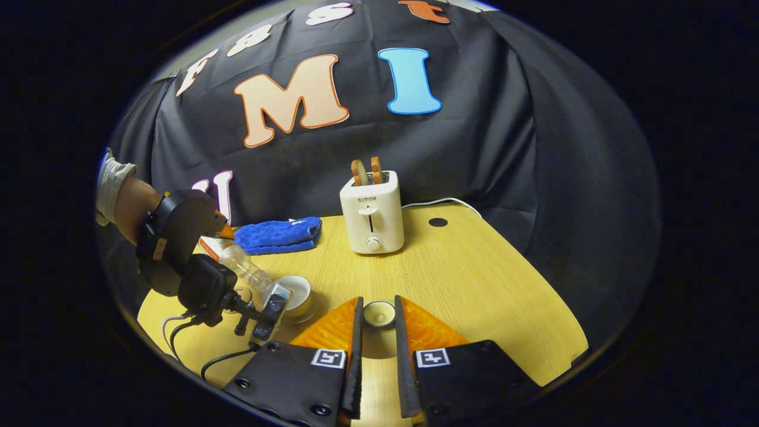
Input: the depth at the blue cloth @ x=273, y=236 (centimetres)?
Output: 52.1cm.
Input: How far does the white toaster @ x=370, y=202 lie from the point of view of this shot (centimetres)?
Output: 36.7cm.
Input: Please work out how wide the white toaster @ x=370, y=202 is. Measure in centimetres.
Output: 12.1cm.
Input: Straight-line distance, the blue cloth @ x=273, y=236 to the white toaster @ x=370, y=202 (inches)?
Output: 14.3in.
